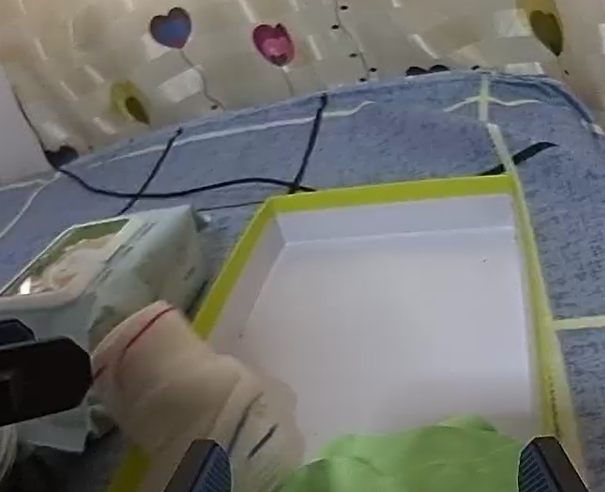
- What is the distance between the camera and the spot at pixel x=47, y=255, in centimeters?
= 30.2
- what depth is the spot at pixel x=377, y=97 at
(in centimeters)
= 54.2
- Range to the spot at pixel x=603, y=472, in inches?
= 7.0
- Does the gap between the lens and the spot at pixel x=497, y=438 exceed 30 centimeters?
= nope
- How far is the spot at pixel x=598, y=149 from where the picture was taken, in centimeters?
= 39.2
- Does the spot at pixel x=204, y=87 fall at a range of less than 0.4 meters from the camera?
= nope
